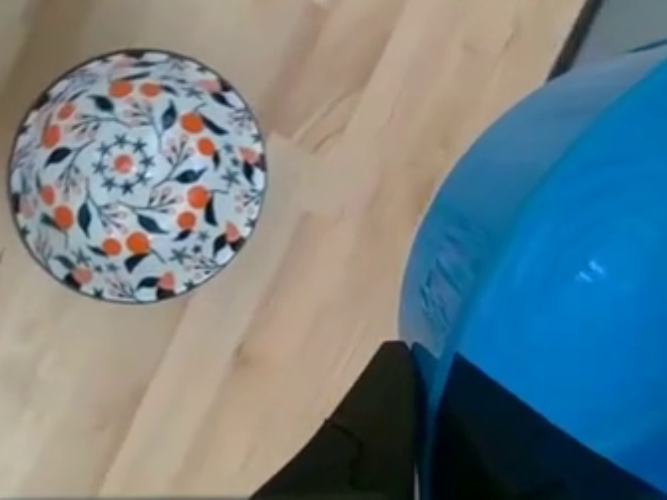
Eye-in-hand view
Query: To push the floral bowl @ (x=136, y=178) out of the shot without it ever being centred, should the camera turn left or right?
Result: right
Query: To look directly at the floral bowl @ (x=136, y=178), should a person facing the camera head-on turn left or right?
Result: right
